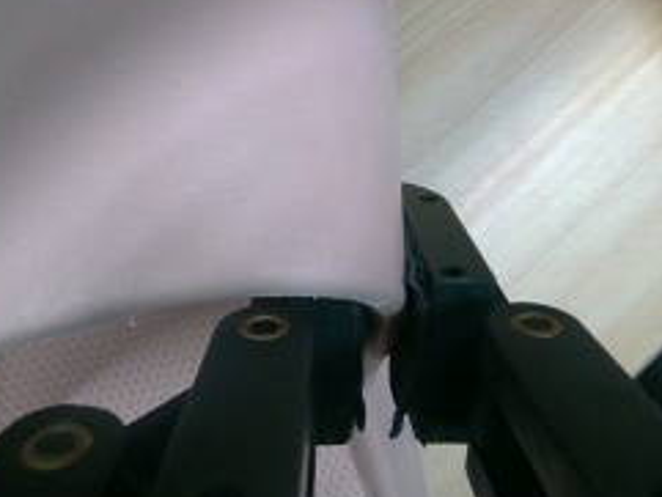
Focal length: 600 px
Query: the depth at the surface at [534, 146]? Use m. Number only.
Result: 0.201
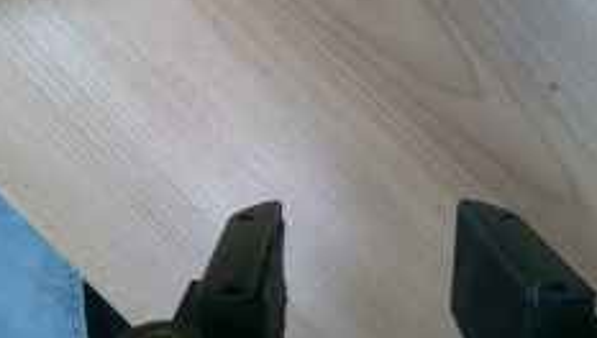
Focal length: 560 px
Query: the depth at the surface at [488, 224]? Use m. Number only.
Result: 0.090
